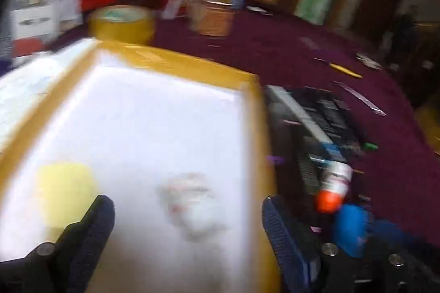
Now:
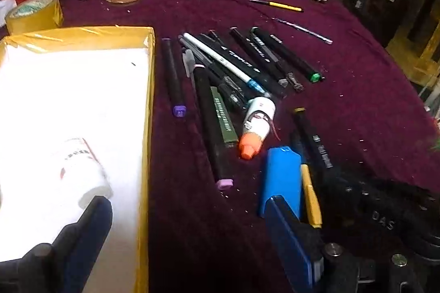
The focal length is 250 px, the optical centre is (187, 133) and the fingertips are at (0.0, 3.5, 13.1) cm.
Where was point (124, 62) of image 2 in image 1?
[223, 101]
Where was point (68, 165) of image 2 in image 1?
[192, 200]
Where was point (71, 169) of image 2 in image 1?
[196, 205]
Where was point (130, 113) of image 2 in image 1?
[233, 154]
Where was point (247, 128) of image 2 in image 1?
[327, 186]
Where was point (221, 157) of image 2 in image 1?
[304, 206]
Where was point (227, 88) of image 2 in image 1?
[306, 146]
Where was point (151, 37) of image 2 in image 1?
[255, 86]
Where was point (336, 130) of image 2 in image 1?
[383, 196]
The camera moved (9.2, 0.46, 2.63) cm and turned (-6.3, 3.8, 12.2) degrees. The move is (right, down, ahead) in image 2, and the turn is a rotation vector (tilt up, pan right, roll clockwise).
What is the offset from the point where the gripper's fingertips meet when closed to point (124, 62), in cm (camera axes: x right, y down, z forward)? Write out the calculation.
In image 1: (223, 101)
Lens distortion: small
Without the rotation = (223, 101) rotated by (6.3, -3.8, -12.2) degrees = (196, 68)
Parallax in x = 196 - 124 = 72 px
Pixels from centre = 196 - 187 = 9 px
Depth = (focal length * move right - pixels from centre * move ahead) / parallax = (250 * 9.2 - 9 * 2.63) / 72 = (2300 - 23.67) / 72 = 2276.33 / 72 = 31.6 cm
Right of the camera ~ -8.4 cm
Down from the camera ~ -9.4 cm
Offset = (right, down, depth) - fingertips = (-8.4, -9.4, 31.6) - (0.0, 3.5, 13.1) = (-8.4, -12.9, 18.5) cm
Between the fingers? no
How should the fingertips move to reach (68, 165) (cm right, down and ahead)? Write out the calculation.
In image 1: (192, 200)
Lens distortion: too large to triangulate
Depth by eye ~ 16.8 cm
Right of the camera ~ -8.8 cm
Down from the camera ~ 2.4 cm
Offset = (right, down, depth) - fingertips = (-8.8, 2.4, 16.8) - (0.0, 3.5, 13.1) = (-8.8, -1.1, 3.7) cm
Between the fingers? no
